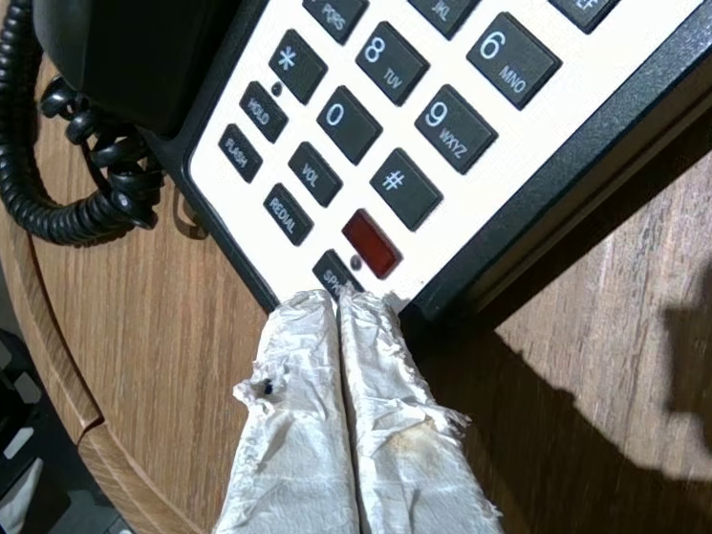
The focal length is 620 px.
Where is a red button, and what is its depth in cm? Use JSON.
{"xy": [369, 242], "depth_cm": 13.2}
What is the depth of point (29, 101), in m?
0.256
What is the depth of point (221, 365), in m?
0.207
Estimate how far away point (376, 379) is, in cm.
9.7
